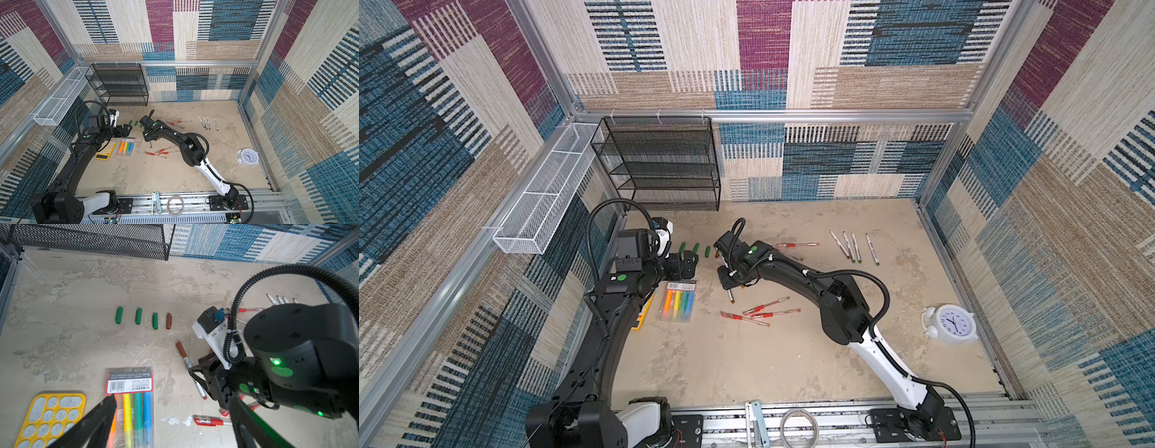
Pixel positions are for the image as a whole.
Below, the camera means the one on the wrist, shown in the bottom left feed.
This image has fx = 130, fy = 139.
* **dist point (290, 428) to point (285, 353) (cm):** 34.9
* **the loose caps at (138, 316) to point (121, 298) dist (cm):** 6.8
* **point (285, 353) vs point (121, 298) closest:** point (285, 353)
* **far object point (140, 431) vs point (173, 322):** point (173, 322)
* **distance point (140, 431) to point (315, 378) (cm):** 26.1
